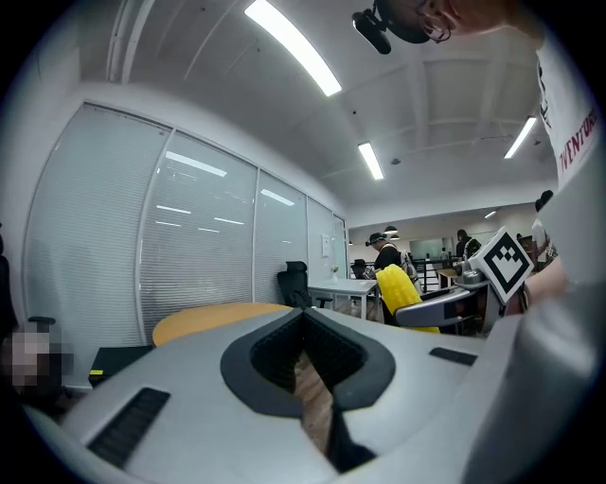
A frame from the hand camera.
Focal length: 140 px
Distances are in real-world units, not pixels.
The direct distance between pixel column 258, row 132 and pixel column 229, row 235 works out to 159cm.
The image puts pixel column 307, row 231 at a depth of 242cm.
Of pixel column 258, row 132 and pixel column 397, row 140, the camera is closer to pixel column 258, row 132.
In this image, the depth of pixel column 316, row 176 is roughly 296cm.
The nearer to the camera, of pixel column 360, row 117 and pixel column 229, row 235, is pixel column 229, row 235.
Pixel column 297, row 305 lies at roughly 155cm from the camera.
